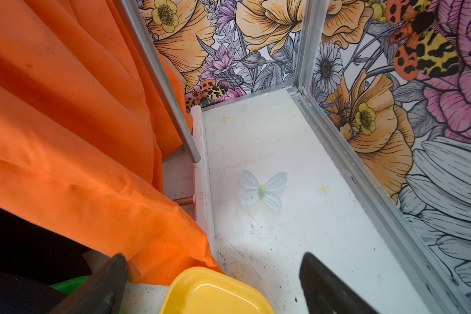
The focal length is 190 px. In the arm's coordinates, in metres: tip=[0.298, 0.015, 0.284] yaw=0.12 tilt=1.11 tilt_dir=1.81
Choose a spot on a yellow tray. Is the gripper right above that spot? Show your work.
Yellow tray: pixel (203, 291)
Going straight down, the gripper lands at: (246, 287)
Gap right in the image ≈ -0.076 m
Gap up in the image ≈ -0.003 m
Image right, in the arm's axes = (cos(yaw), sin(yaw)) = (cos(0.12), sin(0.12)) = (0.993, 0.120)
Image up, in the arm's axes = (-sin(yaw), cos(yaw)) = (-0.120, 0.993)
Move = gap right × image right + gap up × image up = -0.076 × (0.993, 0.120) + (-0.003) × (-0.120, 0.993) = (-0.075, -0.012) m
New position = tip + move = (0.298, 0.015) + (-0.075, -0.012) = (0.223, 0.003) m
Distance to move = √((-0.075)² + (-0.012)²) = 0.076 m
Lined up (within 0.02 m)? 0.076 ≥ 0.02, so no
